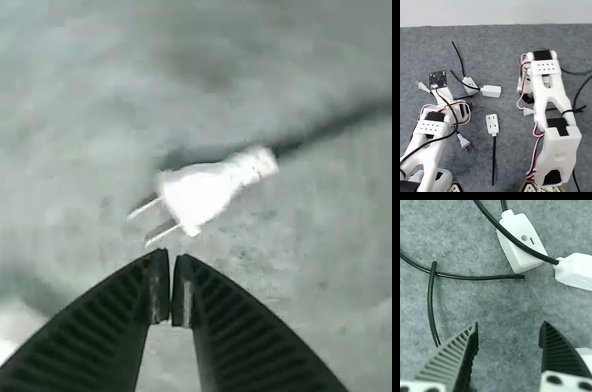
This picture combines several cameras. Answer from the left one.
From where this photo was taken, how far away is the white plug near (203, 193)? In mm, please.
Roughly 174 mm from the viewpoint.
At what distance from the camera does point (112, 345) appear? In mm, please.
Approximately 94 mm.
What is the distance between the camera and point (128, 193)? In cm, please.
Around 17.8 cm.
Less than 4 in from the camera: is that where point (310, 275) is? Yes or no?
no
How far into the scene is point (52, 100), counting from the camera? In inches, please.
The depth is 6.2 in.
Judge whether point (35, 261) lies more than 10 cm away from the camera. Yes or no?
yes
